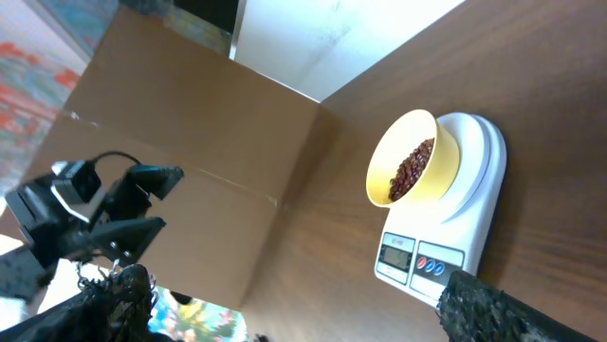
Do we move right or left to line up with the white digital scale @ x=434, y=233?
right

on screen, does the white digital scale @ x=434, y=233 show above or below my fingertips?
above

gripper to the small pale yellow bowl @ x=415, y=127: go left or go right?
right

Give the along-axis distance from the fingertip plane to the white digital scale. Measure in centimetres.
21

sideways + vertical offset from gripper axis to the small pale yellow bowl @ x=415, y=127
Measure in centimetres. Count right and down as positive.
14, 4

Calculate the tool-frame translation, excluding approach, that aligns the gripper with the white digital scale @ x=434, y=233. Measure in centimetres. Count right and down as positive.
15, 13

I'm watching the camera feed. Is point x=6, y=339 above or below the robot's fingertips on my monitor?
below

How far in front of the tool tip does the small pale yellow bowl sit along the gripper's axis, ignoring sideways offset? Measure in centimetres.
30

